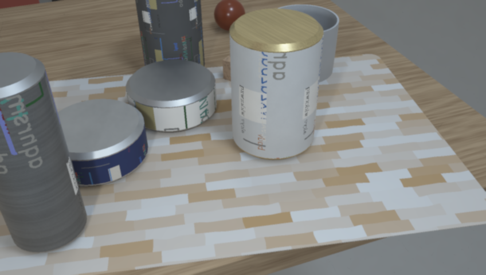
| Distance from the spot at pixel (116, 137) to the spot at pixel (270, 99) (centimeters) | 12.8 |
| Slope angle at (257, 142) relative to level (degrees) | 90 |
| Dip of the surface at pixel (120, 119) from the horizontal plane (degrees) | 0 |
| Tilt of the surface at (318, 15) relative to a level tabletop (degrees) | 90 |
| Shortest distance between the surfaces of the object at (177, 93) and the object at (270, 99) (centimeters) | 2.7 |
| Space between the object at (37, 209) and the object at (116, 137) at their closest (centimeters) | 1.7 |
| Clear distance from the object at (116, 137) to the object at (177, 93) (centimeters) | 0.7 |
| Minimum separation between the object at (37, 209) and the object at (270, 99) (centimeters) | 13.9 |
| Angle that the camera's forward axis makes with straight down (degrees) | 53 |
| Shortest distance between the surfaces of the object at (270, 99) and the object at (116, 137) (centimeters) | 7.6 |
